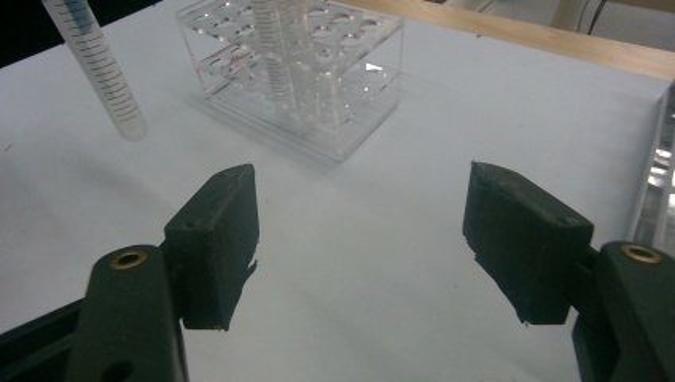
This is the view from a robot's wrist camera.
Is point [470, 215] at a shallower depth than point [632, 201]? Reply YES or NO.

YES

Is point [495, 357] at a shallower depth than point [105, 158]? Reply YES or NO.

YES

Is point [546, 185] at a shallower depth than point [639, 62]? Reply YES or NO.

YES

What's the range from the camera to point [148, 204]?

236 millimeters

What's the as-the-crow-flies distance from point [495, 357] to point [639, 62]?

356 millimeters

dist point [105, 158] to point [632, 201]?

370 millimeters

